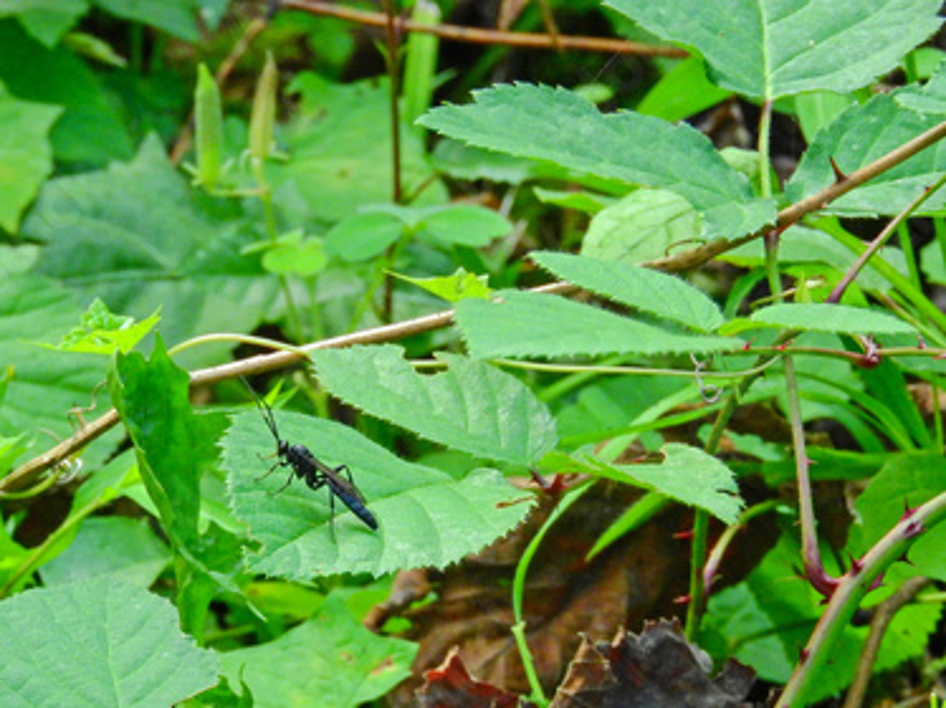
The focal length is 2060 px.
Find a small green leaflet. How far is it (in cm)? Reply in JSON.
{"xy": [608, 150], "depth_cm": 35.2}
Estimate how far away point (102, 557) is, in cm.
43.9
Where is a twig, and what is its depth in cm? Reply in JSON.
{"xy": [868, 666], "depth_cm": 39.5}
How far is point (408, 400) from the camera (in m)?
0.342
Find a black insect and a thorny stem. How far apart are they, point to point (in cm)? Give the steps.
Black insect: pixel (314, 474), depth ≈ 33.0 cm
Thorny stem: pixel (805, 489), depth ≈ 32.6 cm
Offset in the image plane ≈ 7.8 cm
Depth offset = 33.0 - 32.6 = 0.4 cm
Straight-line distance = √(offset in the image plane² + depth offset²) = √(7.8² + 0.4²) = 7.8 cm
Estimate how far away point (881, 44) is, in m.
0.373
